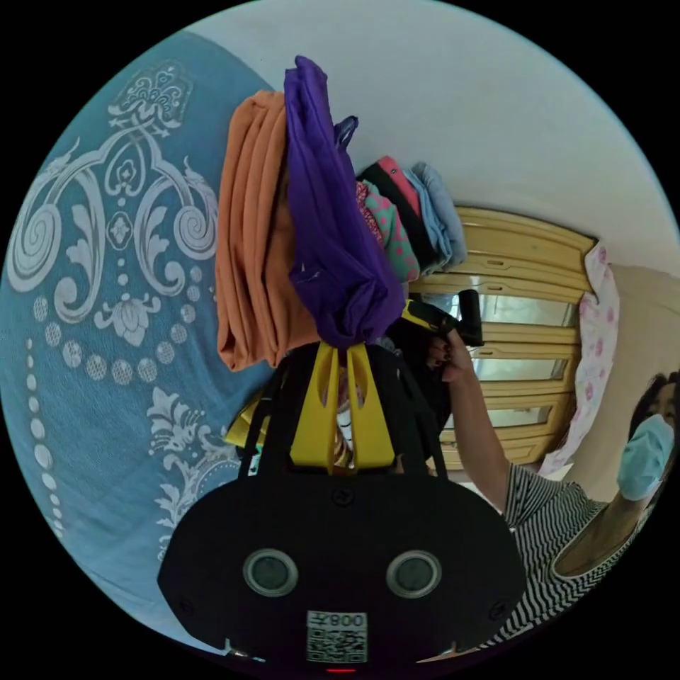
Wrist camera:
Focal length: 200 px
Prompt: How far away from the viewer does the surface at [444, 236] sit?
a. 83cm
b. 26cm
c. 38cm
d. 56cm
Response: a.

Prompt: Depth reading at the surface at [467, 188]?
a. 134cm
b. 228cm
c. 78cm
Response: c.

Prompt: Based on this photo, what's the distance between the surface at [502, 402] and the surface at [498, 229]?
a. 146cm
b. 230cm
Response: a.

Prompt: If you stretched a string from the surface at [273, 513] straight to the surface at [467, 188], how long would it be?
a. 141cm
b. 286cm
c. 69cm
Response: a.

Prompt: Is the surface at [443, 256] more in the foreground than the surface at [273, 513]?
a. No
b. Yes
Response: a.

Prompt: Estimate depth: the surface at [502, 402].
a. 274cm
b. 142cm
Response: b.

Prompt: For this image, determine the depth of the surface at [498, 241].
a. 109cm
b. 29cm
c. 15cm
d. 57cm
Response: a.

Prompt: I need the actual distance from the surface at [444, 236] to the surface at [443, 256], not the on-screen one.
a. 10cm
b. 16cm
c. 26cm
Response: a.

